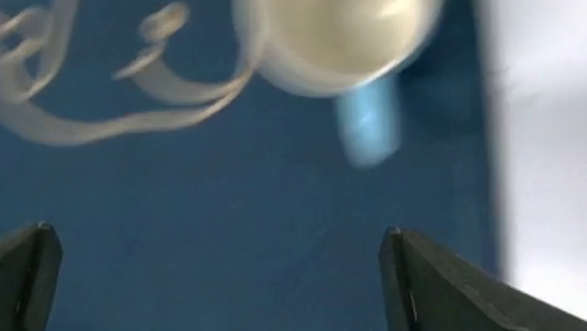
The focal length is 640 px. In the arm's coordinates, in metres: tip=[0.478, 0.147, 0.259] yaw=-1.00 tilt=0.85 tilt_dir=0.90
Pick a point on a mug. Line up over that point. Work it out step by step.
Mug: at (354, 8)
Going straight down, the gripper lands at: (379, 160)
Offset right in the image ≈ -0.014 m
Offset up in the image ≈ 0.087 m
Image right, in the arm's axes = (cos(yaw), sin(yaw)) = (cos(-1.00), sin(-1.00)) = (0.540, -0.841)
Image up, in the arm's axes = (-sin(yaw), cos(yaw)) = (0.841, 0.540)
Move = offset right × image right + offset up × image up = -0.014 × (0.540, -0.841) + 0.087 × (0.841, 0.540) = (0.066, 0.059) m
Goal = tip + move = (0.478, 0.147) + (0.066, 0.059) = (0.544, 0.206) m
Distance to move = √(0.066² + 0.059²) = 0.089 m
Already lined up (within 0.02 m)? 0.089 ≥ 0.02, so no
